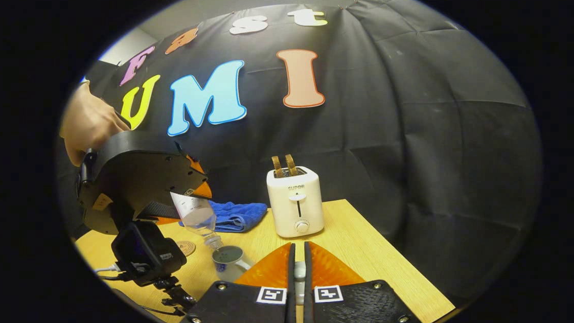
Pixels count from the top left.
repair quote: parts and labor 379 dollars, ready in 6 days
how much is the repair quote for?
379 dollars
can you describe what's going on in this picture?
a gripper is pointed at a toaster with bread sticking out of it, with a blue towel, a cup and a clear glass nearby. another dark gripper-like device and a hand are on the left. colorful letters hang on a black backdrop behind everything.
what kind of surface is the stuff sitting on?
a light wooden table
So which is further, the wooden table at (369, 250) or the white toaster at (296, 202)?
The white toaster.
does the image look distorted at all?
yeah, it has a strong fisheye look with black around the edges.
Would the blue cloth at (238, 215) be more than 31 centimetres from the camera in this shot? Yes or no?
Yes.
